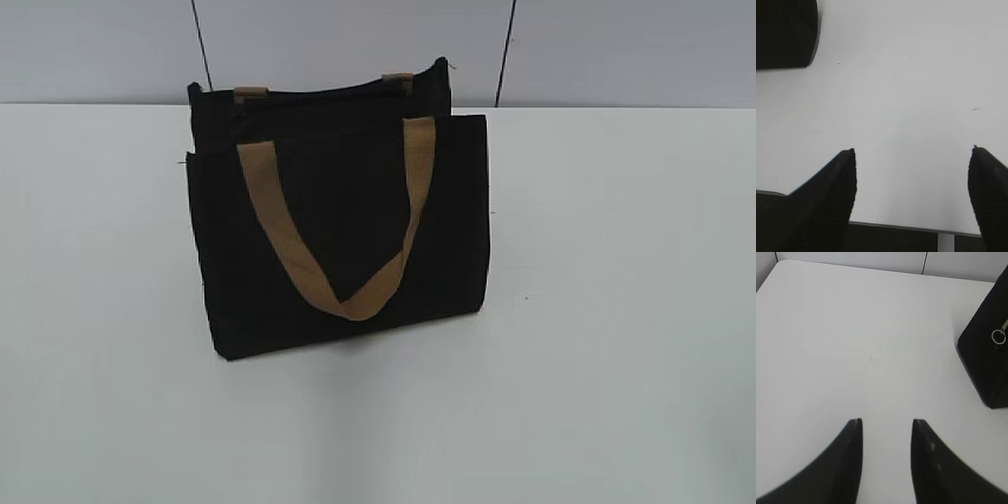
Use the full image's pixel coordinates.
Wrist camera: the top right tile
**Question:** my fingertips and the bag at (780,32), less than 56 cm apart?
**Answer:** yes

